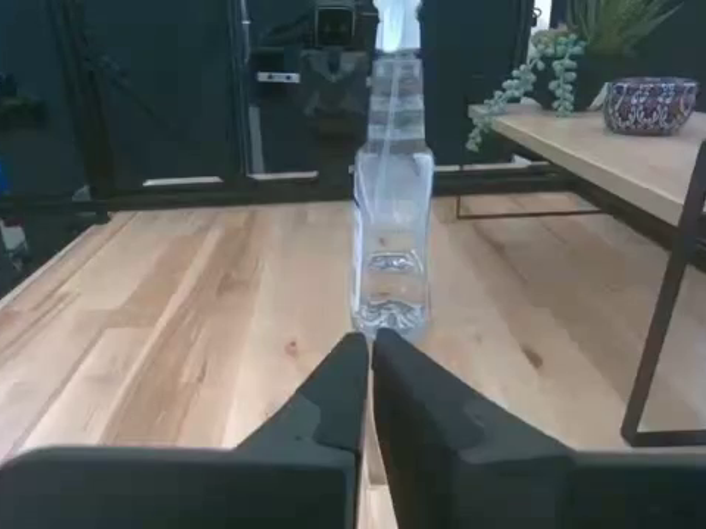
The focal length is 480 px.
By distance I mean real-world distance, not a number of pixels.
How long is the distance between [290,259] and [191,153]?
31.3 cm

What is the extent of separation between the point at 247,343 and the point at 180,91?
0.469 meters

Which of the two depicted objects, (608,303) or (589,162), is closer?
(589,162)

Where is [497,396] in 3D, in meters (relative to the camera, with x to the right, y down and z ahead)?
(0.099, 0.090, 0.333)

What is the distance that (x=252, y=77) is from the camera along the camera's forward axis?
547mm

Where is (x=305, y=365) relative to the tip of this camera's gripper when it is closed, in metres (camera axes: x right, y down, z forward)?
(-0.041, 0.059, 0.256)

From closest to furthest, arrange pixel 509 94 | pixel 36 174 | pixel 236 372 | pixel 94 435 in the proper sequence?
1. pixel 94 435
2. pixel 236 372
3. pixel 509 94
4. pixel 36 174

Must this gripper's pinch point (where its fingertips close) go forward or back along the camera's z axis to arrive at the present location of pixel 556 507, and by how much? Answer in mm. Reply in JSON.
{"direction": "back", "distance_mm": 71}

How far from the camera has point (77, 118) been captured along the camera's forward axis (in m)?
0.640

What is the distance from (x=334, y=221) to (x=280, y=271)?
158 millimetres

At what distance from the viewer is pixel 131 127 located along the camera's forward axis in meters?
0.698

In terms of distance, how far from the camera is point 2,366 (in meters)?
0.364

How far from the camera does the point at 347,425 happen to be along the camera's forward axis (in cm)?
6.2

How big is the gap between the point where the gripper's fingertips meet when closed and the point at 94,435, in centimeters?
27.3

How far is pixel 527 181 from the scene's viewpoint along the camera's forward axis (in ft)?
2.465

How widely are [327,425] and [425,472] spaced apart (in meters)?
0.018

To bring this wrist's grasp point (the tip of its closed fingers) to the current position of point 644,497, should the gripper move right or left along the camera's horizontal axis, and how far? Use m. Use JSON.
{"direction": "right", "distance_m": 0.019}

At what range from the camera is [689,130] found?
41.2cm

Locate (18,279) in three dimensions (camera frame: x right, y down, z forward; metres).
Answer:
(-0.374, 0.017, 0.503)

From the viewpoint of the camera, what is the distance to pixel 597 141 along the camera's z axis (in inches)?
15.01

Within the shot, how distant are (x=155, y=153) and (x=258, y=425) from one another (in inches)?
21.88

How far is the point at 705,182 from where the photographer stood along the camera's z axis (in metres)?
0.228

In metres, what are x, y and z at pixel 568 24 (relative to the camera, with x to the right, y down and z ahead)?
(0.227, -0.255, 0.518)

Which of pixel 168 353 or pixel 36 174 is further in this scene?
pixel 36 174

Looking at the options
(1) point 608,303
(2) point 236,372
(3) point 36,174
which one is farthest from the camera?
(3) point 36,174

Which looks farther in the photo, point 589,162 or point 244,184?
point 244,184

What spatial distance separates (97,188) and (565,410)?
26.73 inches
